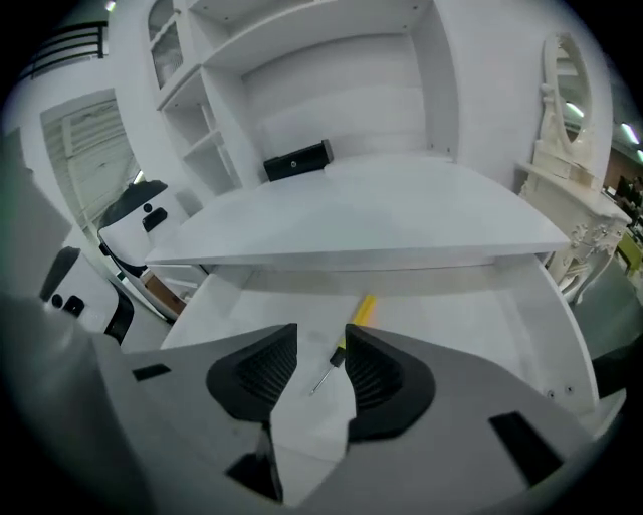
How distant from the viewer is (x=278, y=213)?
0.250 meters

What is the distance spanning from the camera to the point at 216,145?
1.821 ft

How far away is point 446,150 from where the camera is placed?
344 mm

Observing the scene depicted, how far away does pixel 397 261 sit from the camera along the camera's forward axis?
13.4 cm

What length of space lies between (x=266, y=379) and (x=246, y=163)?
635mm

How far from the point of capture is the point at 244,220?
27.1cm

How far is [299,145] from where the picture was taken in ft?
1.845

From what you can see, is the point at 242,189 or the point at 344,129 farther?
the point at 242,189

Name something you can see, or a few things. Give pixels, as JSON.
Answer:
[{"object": "screwdriver", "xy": [342, 346]}, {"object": "open white drawer", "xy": [472, 323]}]

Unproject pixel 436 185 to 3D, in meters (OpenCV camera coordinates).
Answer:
(0.198, -0.120, 0.213)

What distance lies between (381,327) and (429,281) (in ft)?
0.380

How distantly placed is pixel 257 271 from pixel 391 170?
40.0 centimetres

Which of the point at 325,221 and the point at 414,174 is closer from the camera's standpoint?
the point at 325,221

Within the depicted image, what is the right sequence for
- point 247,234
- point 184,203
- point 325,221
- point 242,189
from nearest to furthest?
point 325,221 < point 247,234 < point 242,189 < point 184,203

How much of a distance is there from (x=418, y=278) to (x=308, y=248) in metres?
0.198

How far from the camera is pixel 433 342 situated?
155 millimetres

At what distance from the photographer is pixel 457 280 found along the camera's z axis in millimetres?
204

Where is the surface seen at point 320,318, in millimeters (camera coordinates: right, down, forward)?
(-2, 99, 225)
